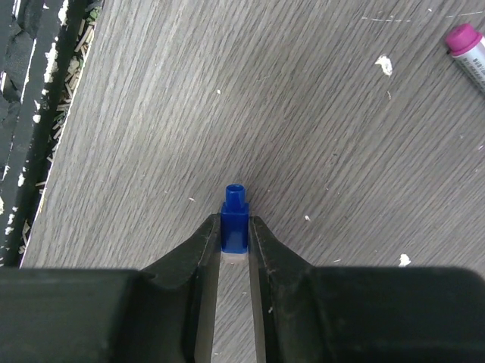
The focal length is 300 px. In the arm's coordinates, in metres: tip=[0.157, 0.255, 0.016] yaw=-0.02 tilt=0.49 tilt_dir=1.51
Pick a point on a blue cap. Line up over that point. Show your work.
Blue cap: at (235, 212)
Where the gripper would land: (234, 220)
Error right in the image ≈ 0.001 m
Error up in the image ≈ 0.010 m
Image right, in the arm's axes = (cos(yaw), sin(yaw)) = (cos(-0.02), sin(-0.02)) = (1.000, -0.020)
Image up, in the arm's axes = (-sin(yaw), cos(yaw)) = (0.020, 1.000)
Move = error right × image right + error up × image up = 0.001 × (1.000, -0.020) + 0.010 × (0.020, 1.000) = (0.001, 0.010) m
Target = tip + move = (0.157, 0.255) + (0.001, 0.010) = (0.158, 0.265) m
Distance to move = √(0.001² + 0.010²) = 0.010 m
Lined up before the move (within 0.02 m)? 0.010 < 0.02, so yes
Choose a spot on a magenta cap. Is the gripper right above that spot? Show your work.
Magenta cap: at (462, 39)
Where the gripper would land: (234, 220)
Error right in the image ≈ 0.089 m
Error up in the image ≈ 0.082 m
Image right, in the arm's axes = (cos(yaw), sin(yaw)) = (cos(-0.02), sin(-0.02)) = (1.000, -0.020)
Image up, in the arm's axes = (-sin(yaw), cos(yaw)) = (0.020, 1.000)
Move = error right × image right + error up × image up = 0.089 × (1.000, -0.020) + 0.082 × (0.020, 1.000) = (0.091, 0.080) m
Target = tip + move = (0.157, 0.255) + (0.091, 0.080) = (0.248, 0.335) m
Distance to move = √(0.091² + 0.080²) = 0.121 m
Lined up (within 0.02 m)? 0.121 ≥ 0.02, so no
